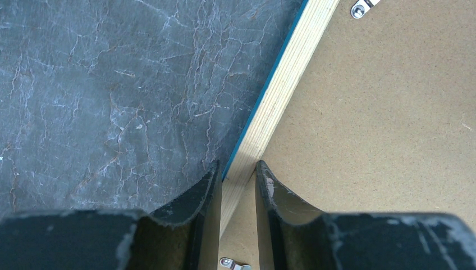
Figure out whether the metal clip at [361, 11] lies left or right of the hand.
Right.
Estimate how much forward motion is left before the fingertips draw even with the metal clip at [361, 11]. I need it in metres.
Around 0.053 metres.
